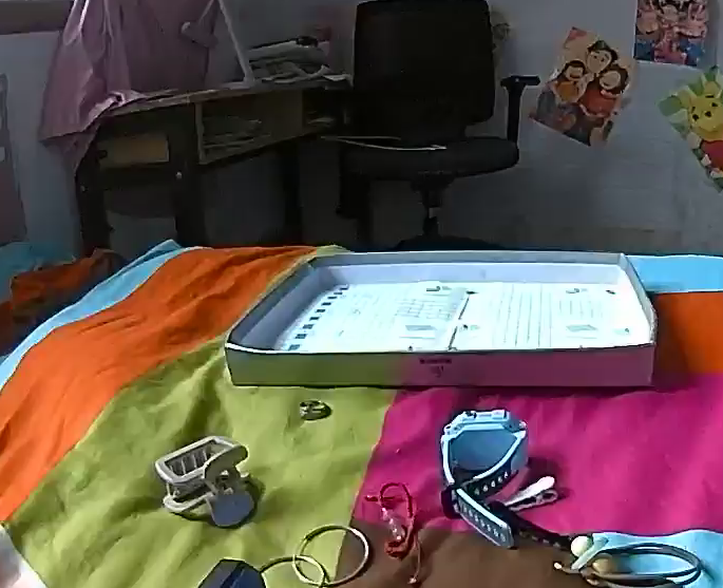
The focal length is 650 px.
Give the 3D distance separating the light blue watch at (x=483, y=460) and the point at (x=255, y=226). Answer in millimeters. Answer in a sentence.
The direct distance between the light blue watch at (x=483, y=460) and the point at (x=255, y=226) works out to 2067 millimeters.

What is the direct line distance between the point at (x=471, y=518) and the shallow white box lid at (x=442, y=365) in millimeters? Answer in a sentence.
The distance of the point at (x=471, y=518) from the shallow white box lid at (x=442, y=365) is about 144 millimeters.

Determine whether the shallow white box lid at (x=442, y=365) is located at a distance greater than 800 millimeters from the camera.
no

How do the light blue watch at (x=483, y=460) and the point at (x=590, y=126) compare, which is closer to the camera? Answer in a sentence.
Looking at the light blue watch at (x=483, y=460) and the point at (x=590, y=126), what sits nearer the lens is the light blue watch at (x=483, y=460).

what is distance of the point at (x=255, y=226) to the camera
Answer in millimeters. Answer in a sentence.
The camera depth at the point at (x=255, y=226) is 2396 millimeters.

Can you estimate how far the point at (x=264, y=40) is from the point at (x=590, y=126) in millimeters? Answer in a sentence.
The Euclidean distance from the point at (x=590, y=126) to the point at (x=264, y=40) measures 1276 millimeters.

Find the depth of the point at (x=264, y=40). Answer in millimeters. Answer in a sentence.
The distance from the camera to the point at (x=264, y=40) comes out to 2388 millimeters.

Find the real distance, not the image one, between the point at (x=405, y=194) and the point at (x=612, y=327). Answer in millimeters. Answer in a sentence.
From the point at (x=405, y=194) to the point at (x=612, y=327) it is 1876 millimeters.

